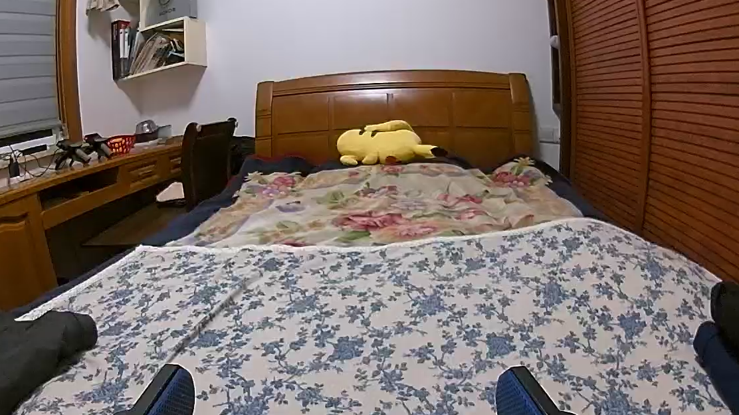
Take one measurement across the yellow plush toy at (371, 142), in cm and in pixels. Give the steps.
Actual size ≈ 39.8 cm
Endpoints: (337, 145), (420, 140)
Apparent size = sqrt((420 - 337)^2 + (145 - 140)^2) = 83 px
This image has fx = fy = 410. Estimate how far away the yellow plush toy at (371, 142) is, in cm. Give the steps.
Distance from the camera = focal length * actual size / apparent size = 410 * 39.8 / 83 = 196.6 cm
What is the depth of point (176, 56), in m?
2.005
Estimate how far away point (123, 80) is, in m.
2.045
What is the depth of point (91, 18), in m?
1.716
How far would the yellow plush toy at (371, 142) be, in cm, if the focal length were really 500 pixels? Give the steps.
Distance from the camera = focal length * actual size / apparent size = 500 * 39.8 / 83 = 239.8 cm
